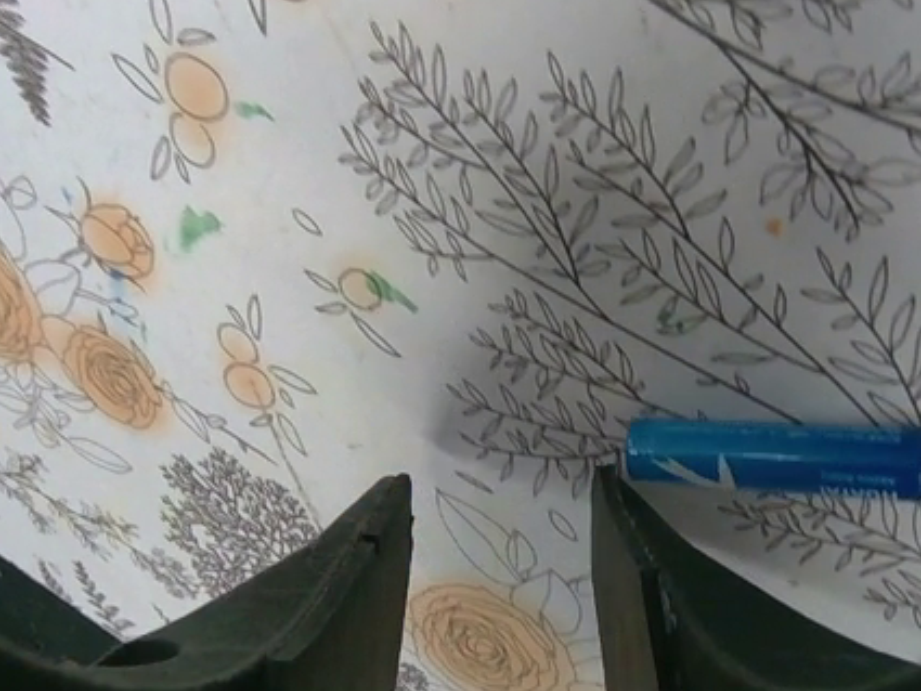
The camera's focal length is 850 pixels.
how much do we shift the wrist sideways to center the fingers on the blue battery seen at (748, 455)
Around 3.7 centimetres right.
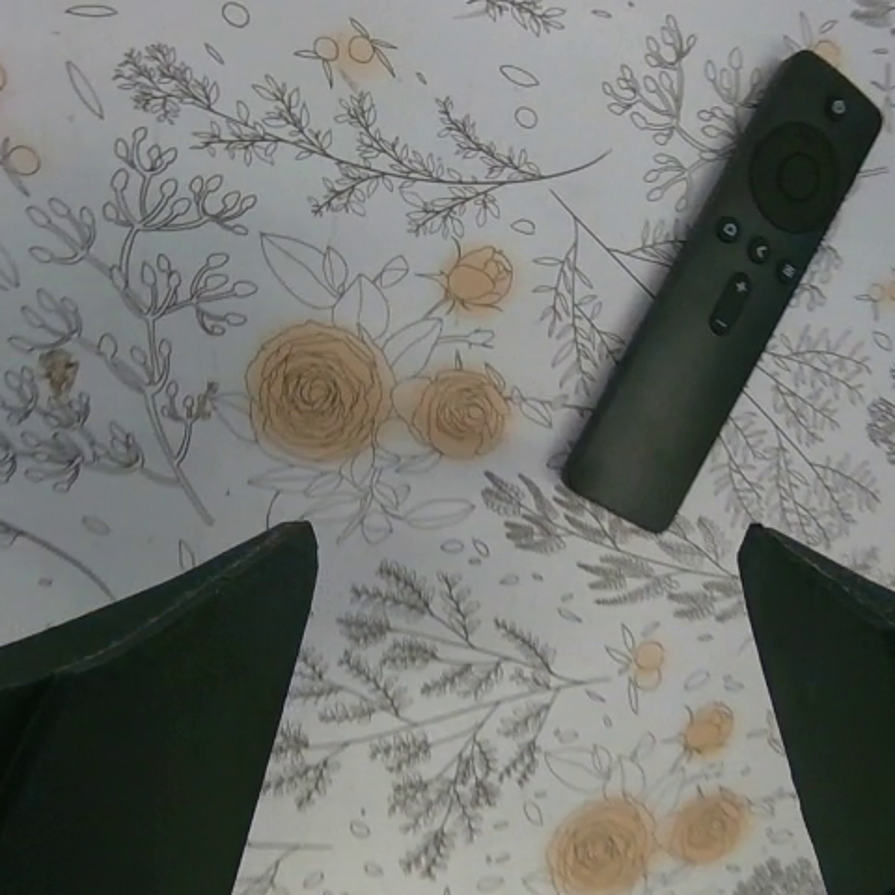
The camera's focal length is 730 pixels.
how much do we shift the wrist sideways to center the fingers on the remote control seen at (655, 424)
Around 3.7 centimetres right.
